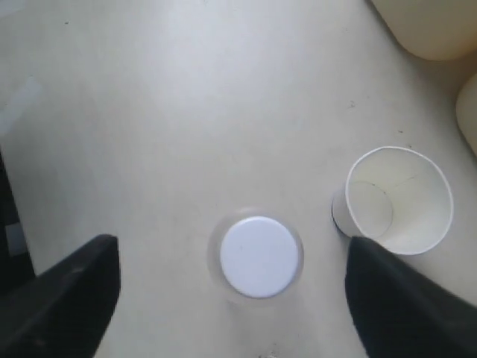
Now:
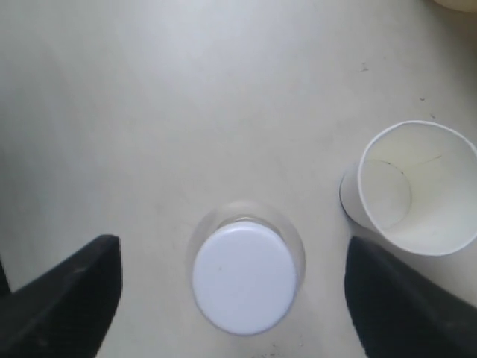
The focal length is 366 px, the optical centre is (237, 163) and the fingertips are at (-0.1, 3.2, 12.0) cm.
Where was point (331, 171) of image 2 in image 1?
[324, 191]
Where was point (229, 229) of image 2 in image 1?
[248, 219]
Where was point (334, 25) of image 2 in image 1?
[325, 69]
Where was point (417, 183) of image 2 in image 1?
[397, 201]
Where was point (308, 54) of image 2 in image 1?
[303, 92]
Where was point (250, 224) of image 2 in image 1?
[264, 217]
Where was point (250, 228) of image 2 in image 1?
[264, 219]
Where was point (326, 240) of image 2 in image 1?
[321, 251]
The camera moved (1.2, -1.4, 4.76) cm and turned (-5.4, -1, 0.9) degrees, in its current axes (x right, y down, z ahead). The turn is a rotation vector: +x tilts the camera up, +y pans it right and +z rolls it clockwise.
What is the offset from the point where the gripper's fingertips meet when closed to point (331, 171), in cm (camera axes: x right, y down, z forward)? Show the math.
Same point in image 1: (324, 191)
Lens distortion: small
Without the rotation = (324, 191) rotated by (5.4, 1, -0.9) degrees = (331, 155)
Parallax in y = 155 - 171 = -16 px
Pixels from centre = 155 - 163 = -8 px
Depth = (focal length * move down - pixels from centre * move ahead) / parallax = (366 * (-1.4) - (-8) * 4.76) / (-16) = (-512.4 - (-38.08)) / (-16) = -474.32 / (-16) = 29.6 cm
Right of the camera = (x - centre x) * depth / focal length = (331 - 237) * 29.6 / 366 = 7.6 cm
Down from the camera = (y - centre y) * depth / focal length = (171 - 163) * 29.6 / 366 = 0.6 cm
Offset = (right, down, depth) - fingertips = (7.6, 0.6, 29.6) - (-0.1, 3.2, 12.0) = (7.7, -2.6, 17.6) cm
Between the fingers? no
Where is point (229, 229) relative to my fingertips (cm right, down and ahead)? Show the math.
Same point in image 1: (248, 219)
Lens distortion: small
Without the rotation = (248, 219) rotated by (5.4, 1, -0.9) degrees = (255, 184)
Parallax in y = 184 - 229 = -45 px
Pixels from centre = 184 - 163 = 21 px
Depth = (focal length * move down - pixels from centre * move ahead) / parallax = (366 * (-1.4) - 21 * 4.76) / (-45) = (-512.4 - 99.96) / (-45) = -612.36 / (-45) = 13.6 cm
Right of the camera = (x - centre x) * depth / focal length = (229 - 237) * 13.6 / 366 = -0.3 cm
Down from the camera = (y - centre y) * depth / focal length = (229 - 163) * 13.6 / 366 = 2.5 cm
Offset = (right, down, depth) - fingertips = (-0.3, 2.5, 13.6) - (-0.1, 3.2, 12.0) = (-0.2, -0.7, 1.6) cm
Between the fingers? no
